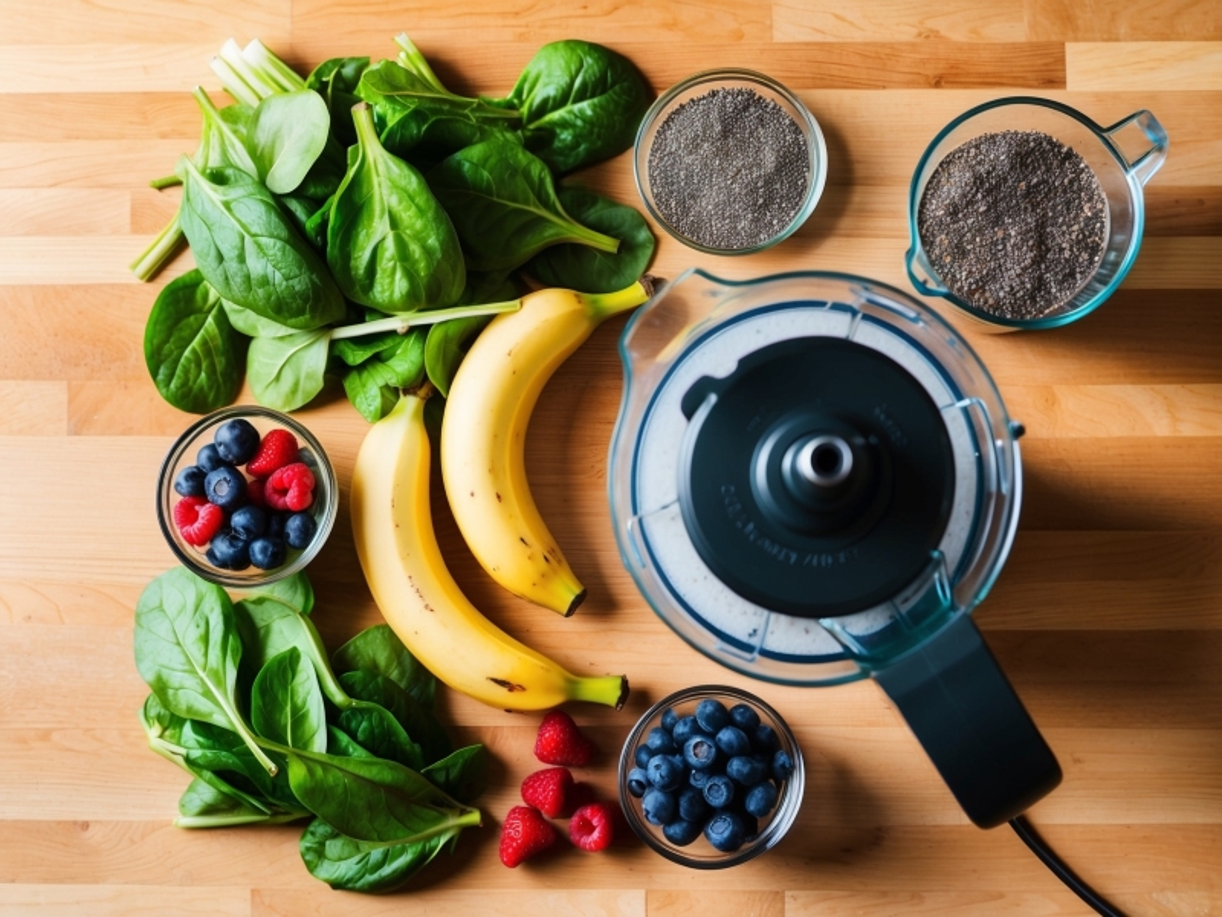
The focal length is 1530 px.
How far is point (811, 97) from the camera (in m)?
0.814
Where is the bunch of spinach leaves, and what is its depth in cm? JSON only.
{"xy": [301, 729], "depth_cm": 78.1}
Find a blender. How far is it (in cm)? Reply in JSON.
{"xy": [830, 503], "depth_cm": 63.2}
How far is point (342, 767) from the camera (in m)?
0.760
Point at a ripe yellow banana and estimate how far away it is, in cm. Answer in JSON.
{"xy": [503, 436], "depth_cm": 79.2}
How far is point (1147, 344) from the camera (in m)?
0.803
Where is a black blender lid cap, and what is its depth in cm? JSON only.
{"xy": [814, 477], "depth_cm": 62.2}
